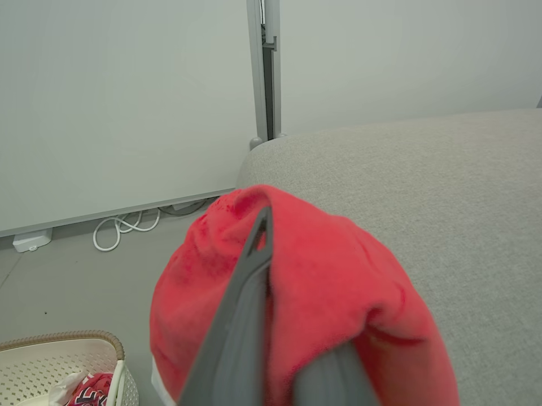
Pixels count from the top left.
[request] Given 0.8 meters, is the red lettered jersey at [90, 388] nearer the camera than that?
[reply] Yes.
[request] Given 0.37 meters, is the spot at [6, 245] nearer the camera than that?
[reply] No.
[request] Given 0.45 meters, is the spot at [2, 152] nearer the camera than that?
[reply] No.
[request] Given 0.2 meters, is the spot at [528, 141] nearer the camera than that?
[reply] No.
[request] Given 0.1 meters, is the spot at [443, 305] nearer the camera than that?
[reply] No.
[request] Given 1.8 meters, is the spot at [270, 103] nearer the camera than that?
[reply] Yes.
